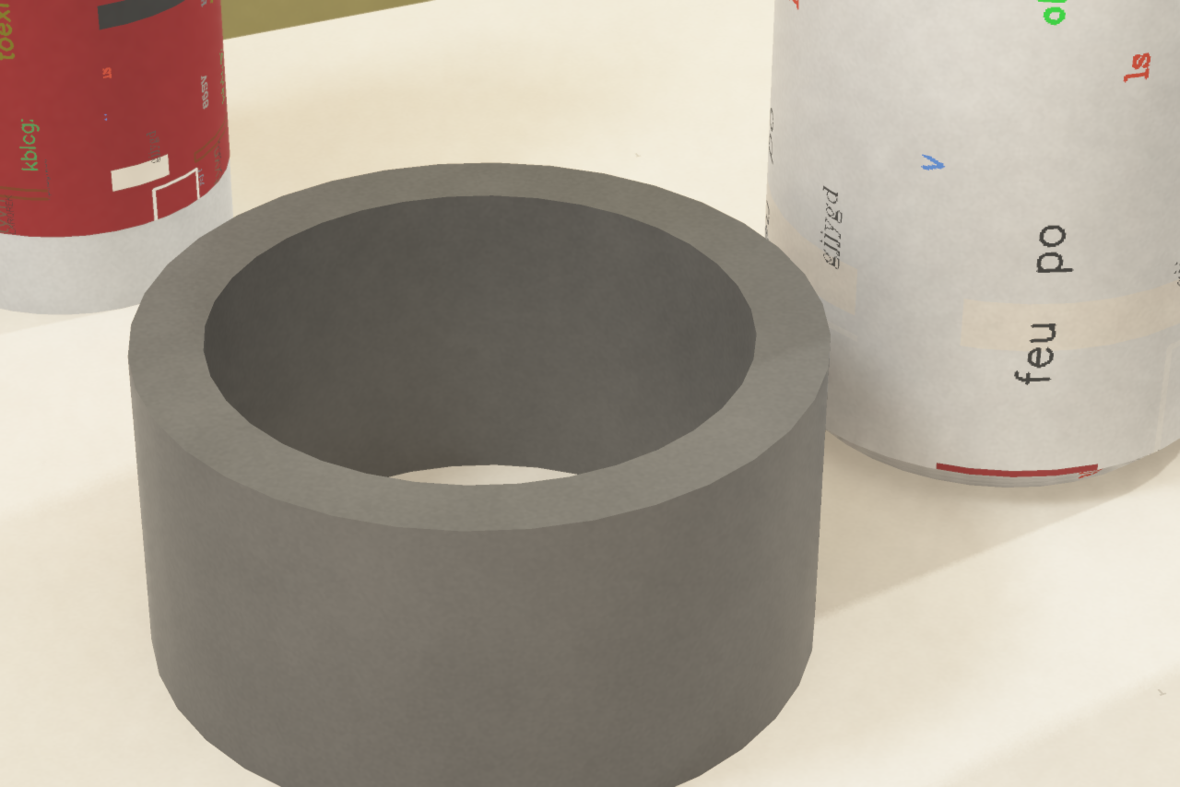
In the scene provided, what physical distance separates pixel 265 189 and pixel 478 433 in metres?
0.097

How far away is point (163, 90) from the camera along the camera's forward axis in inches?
20.41

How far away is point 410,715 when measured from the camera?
0.413 m

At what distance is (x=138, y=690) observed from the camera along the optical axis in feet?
1.465

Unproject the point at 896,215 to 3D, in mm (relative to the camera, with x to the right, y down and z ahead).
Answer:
(45, -26, 465)

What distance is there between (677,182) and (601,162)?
0.051 feet

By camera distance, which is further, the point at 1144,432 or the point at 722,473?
the point at 1144,432

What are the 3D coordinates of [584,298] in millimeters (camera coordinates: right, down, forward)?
(-1, -14, 475)

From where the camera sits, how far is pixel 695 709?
16.71 inches

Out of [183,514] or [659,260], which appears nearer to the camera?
[183,514]

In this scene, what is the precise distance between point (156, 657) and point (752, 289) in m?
0.099

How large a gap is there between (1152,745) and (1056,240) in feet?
0.246

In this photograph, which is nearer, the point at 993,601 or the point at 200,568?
the point at 200,568

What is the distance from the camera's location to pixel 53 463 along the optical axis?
1.622 ft

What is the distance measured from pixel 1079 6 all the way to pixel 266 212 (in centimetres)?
12.1

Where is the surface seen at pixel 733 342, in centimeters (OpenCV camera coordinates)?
(2.0, -0.7, 45.3)

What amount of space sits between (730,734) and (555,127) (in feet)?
0.609

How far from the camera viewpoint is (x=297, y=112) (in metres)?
0.594

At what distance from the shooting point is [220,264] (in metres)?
0.451

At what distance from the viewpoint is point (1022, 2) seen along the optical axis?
0.440 meters

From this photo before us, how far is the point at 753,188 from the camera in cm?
57.1
